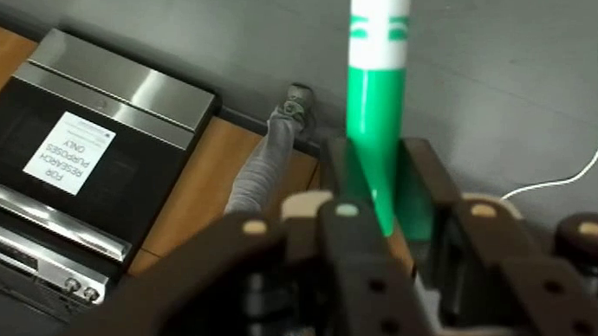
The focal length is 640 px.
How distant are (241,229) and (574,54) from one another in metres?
1.782

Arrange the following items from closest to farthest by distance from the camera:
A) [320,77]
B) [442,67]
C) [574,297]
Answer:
[574,297] < [442,67] < [320,77]

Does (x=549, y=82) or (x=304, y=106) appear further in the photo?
(x=304, y=106)

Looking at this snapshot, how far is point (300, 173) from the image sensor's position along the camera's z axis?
2.400 metres

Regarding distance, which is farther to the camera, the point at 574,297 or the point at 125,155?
the point at 125,155

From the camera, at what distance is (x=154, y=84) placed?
7.970 ft

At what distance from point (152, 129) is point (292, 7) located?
2.493 feet

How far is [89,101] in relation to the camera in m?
2.342

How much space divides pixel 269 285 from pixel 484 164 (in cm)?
224.1

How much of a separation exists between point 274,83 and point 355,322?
2.230 m

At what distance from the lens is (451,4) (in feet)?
5.598

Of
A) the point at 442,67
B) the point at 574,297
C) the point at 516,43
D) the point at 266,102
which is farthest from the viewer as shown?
the point at 266,102

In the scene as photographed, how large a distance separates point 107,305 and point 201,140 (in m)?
2.330

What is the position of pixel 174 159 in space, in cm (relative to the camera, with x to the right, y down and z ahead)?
(-45.4, -3.1, 229.9)

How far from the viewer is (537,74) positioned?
1815mm

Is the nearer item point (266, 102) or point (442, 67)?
point (442, 67)

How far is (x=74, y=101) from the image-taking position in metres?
2.331

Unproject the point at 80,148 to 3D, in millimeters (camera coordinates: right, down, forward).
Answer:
(-788, -70, 2251)

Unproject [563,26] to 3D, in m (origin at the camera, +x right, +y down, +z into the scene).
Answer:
(0.676, -0.364, 1.641)

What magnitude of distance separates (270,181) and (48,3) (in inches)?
44.41

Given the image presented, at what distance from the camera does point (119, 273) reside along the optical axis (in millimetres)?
2086

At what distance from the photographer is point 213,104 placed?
2459mm

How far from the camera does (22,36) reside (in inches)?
98.82
